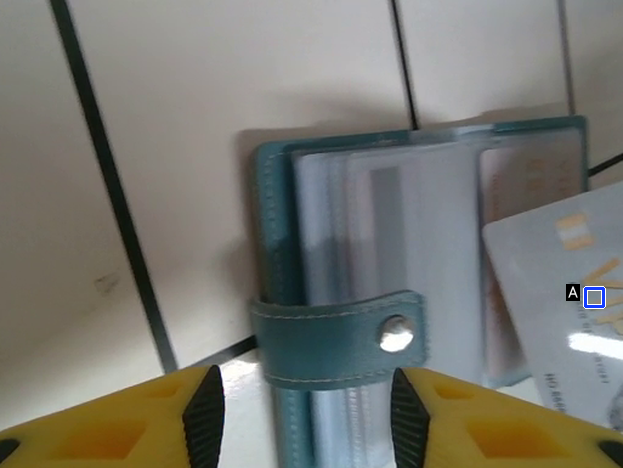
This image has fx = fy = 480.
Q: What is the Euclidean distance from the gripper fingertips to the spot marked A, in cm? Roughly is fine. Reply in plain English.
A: That's about 12 cm.
